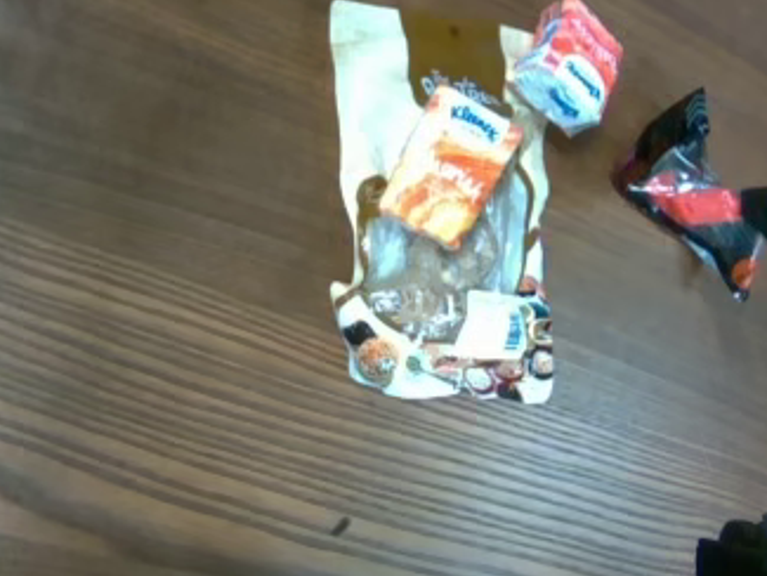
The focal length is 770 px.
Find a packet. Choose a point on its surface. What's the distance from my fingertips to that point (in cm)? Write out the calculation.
Where the fingertips would meet: pixel (320, 565), depth: about 9.5 cm
Packet: pixel (444, 315), depth: about 43.4 cm
Ahead = object depth - fingertip depth = 43.4 - 9.5 = 33.9 cm
Right of the fingertips: about 6.7 cm
Down from the fingertips: about -2.2 cm
Total distance = sqrt(ahead^2 + right^2 + down^2) = sqrt(33.9^2 + 6.7^2 + (-2.2)^2) = 34.6 cm
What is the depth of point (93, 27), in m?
0.40
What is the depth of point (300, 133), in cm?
43.2
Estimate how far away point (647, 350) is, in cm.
51.6
